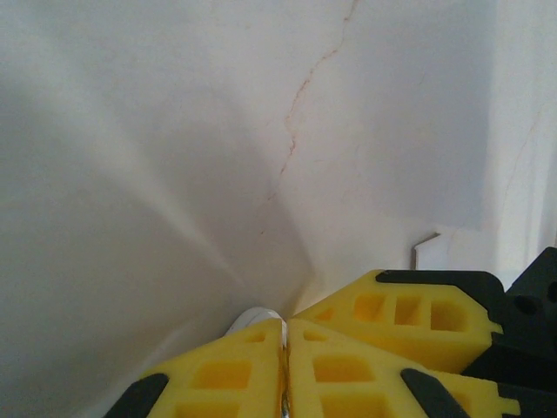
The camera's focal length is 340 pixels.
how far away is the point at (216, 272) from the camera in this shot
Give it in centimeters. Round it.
About 10 centimeters from the camera.
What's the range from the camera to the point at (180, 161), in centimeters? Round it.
Looks like 9 centimeters.
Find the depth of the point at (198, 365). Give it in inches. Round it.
That's 3 inches.
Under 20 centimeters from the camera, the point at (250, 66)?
Yes.
